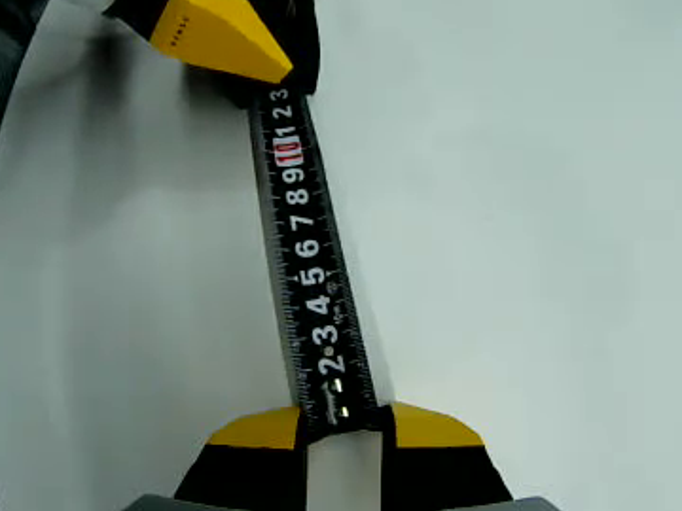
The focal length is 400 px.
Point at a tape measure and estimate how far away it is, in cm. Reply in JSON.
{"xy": [313, 298], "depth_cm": 11.9}
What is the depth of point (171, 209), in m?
0.16
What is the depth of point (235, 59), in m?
0.13
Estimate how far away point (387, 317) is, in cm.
14.0
